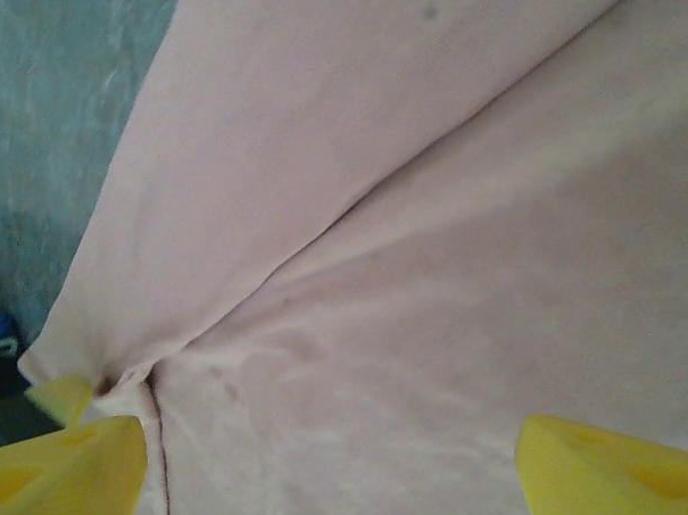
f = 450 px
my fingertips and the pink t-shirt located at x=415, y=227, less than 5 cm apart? No.
